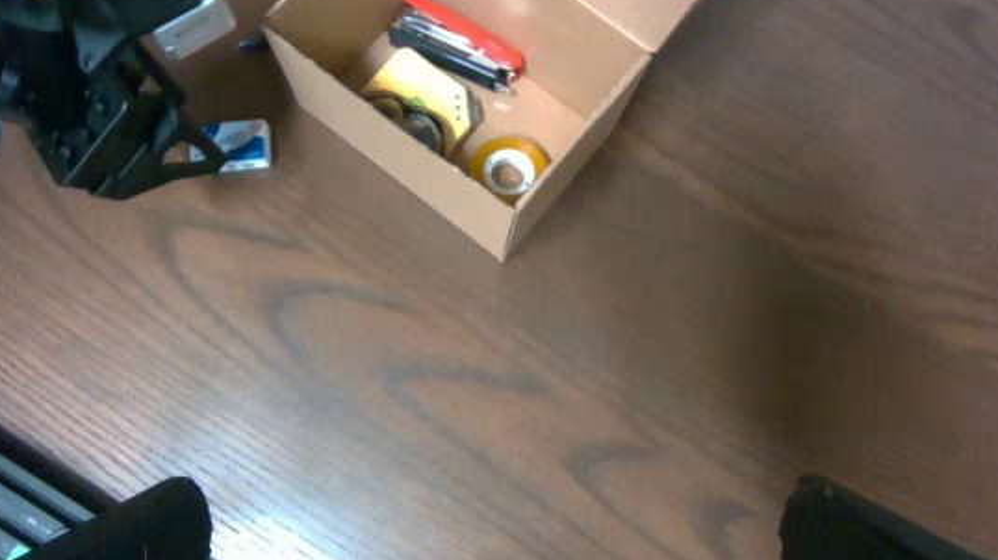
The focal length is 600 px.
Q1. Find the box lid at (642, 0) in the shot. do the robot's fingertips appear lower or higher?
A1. Lower.

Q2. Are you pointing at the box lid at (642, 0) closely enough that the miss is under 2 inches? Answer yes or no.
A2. no

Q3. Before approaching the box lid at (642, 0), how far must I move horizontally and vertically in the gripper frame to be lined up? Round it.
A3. Right: 0.09 metres; up: 0.09 metres.

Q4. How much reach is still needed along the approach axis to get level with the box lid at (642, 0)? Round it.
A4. Approximately 0.34 metres.

